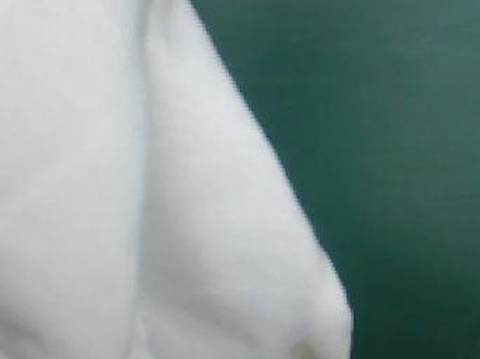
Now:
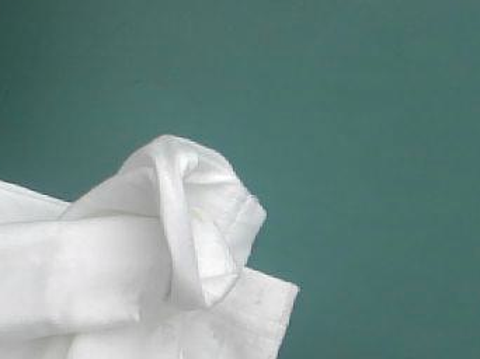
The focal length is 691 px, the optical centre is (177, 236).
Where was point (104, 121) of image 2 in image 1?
out of view
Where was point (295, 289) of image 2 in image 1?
out of view
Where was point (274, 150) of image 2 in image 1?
out of view
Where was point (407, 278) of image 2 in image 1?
out of view
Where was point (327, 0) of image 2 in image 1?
out of view
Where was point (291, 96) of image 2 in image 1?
out of view
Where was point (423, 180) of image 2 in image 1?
out of view
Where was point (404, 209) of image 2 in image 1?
out of view
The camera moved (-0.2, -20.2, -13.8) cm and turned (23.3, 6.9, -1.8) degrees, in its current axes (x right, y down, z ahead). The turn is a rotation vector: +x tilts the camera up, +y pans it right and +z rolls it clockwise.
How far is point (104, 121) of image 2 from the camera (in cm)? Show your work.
In image 1: out of view, so can't triangulate
Estimated depth ≈ 27.7 cm
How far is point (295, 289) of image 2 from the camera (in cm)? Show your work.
In image 1: out of view, so can't triangulate
Estimated depth ≈ 27.0 cm
